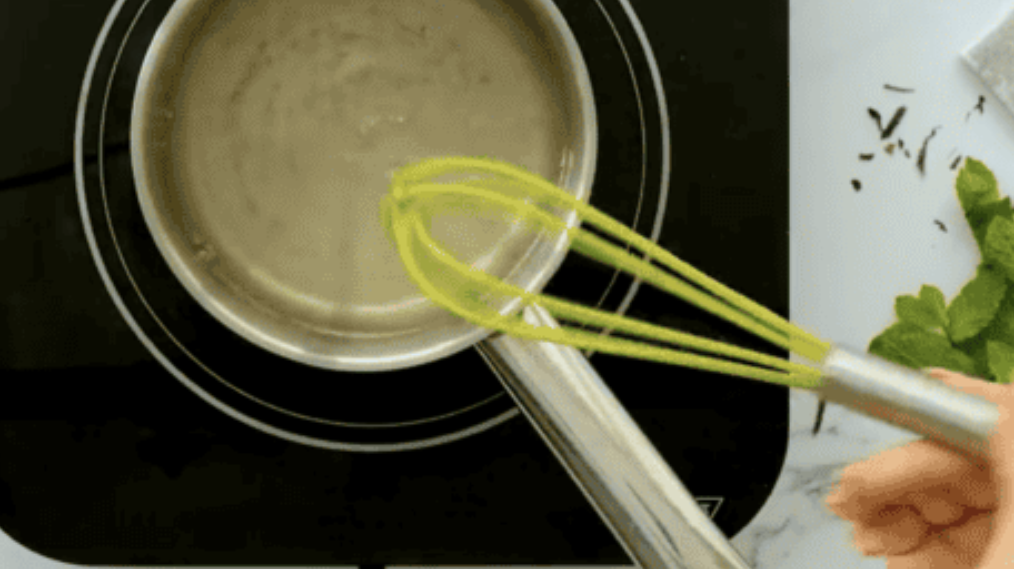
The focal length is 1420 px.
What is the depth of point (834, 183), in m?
0.600
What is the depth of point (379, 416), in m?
0.545
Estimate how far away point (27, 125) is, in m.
0.551
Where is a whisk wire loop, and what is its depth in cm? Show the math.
Location: (537, 212)
Edge pixels: (385, 198), (821, 376)
Apparent span = sqrt((821 - 385)^2 + (376 - 198)^2) = 471 px
Physical span: about 14.0 cm
Depth = focal length * physical span / apparent span = 1420 * 14.0 / 471 = 42.2 cm
